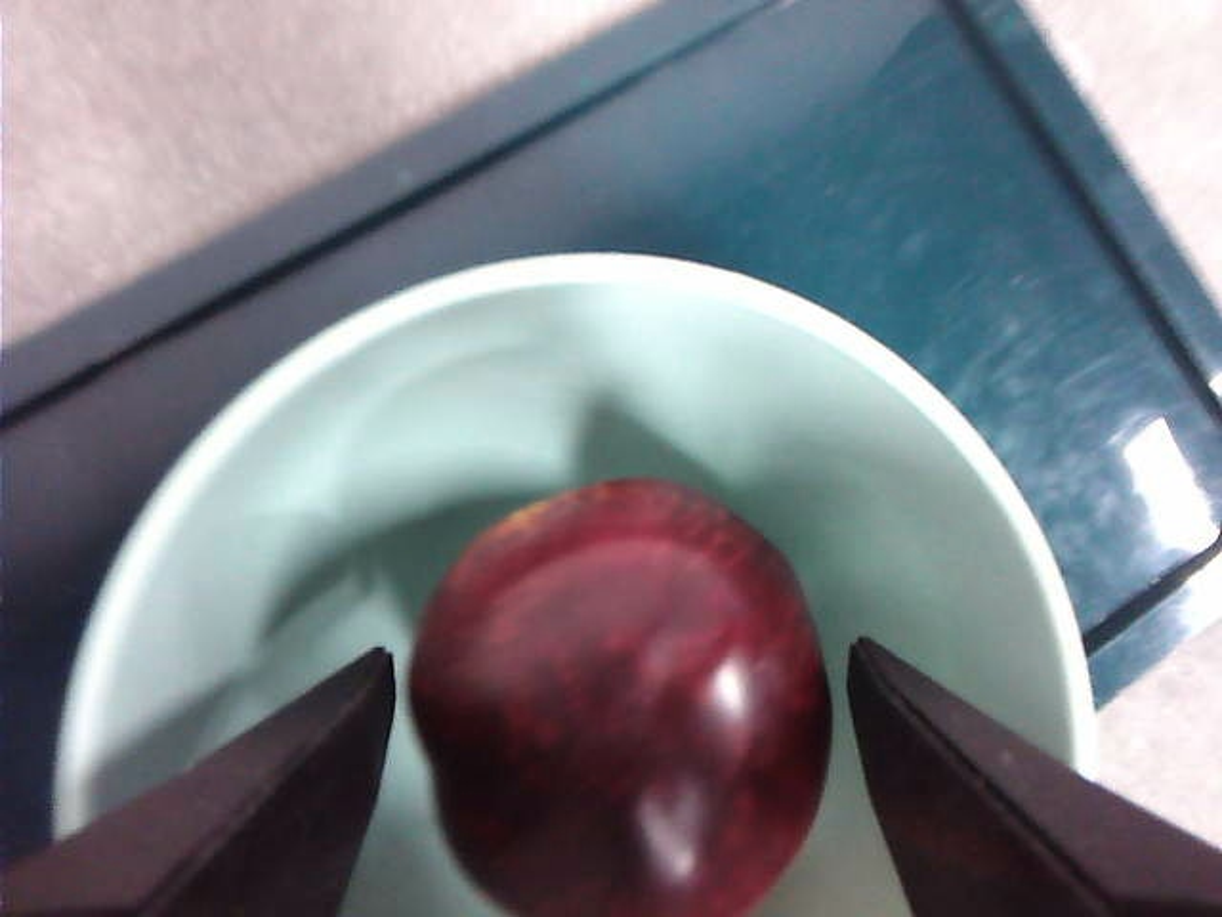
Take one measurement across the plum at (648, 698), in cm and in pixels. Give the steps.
True span: about 5.2 cm
Edge pixels: (411, 698), (829, 698)
Span in pixels = 829 - 411 = 418 px
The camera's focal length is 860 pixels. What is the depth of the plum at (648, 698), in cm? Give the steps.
Distance from the camera = focal length * true span / span in pixels = 860 * 5.2 / 418 = 10.7 cm
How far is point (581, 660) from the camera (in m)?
0.10
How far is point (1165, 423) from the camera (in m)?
0.18
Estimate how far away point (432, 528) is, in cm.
15.2
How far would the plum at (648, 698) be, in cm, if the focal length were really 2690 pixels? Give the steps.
Distance from the camera = focal length * true span / span in pixels = 2690 * 5.2 / 418 = 33.5 cm
